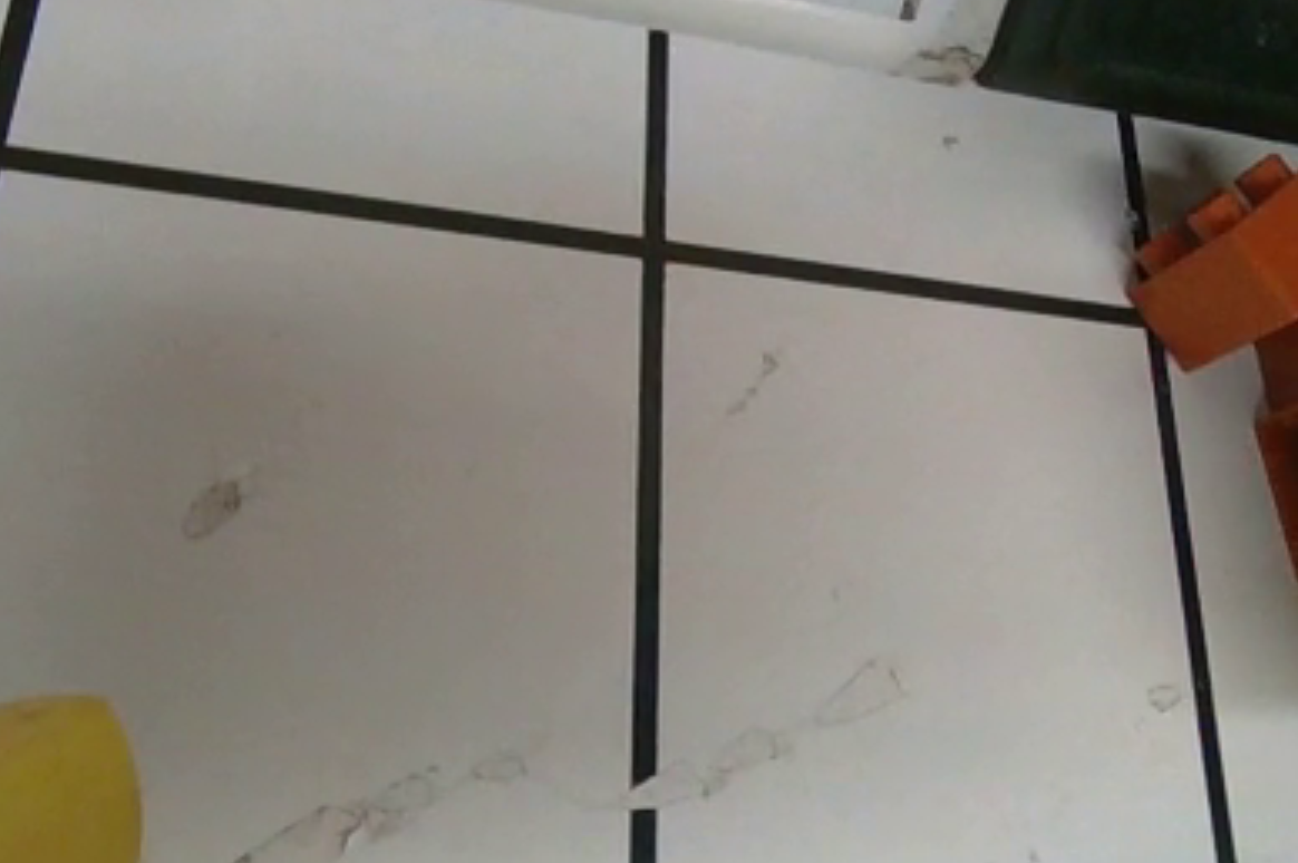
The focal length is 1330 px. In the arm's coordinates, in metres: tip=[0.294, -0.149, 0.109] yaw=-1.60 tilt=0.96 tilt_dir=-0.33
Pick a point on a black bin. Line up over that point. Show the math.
Black bin: at (1272, 58)
Spot straight below the gripper: (488, 827)
Error right in the image ≈ 0.121 m
Error up in the image ≈ 0.129 m
Image right, in the arm's axes = (cos(yaw), sin(yaw)) = (cos(-1.60), sin(-1.60)) = (-0.029, -1.000)
Image up, in the arm's axes = (-sin(yaw), cos(yaw)) = (1.000, -0.029)
Move = error right × image right + error up × image up = 0.121 × (-0.029, -1.000) + 0.129 × (1.000, -0.029) = (0.125, -0.125) m
Target = tip + move = (0.294, -0.149) + (0.125, -0.125) = (0.419, -0.274) m
Distance to move = √(0.125² + (-0.125)²) = 0.177 m
Lined up already (within 0.02 m)? 0.177 ≥ 0.02, so no
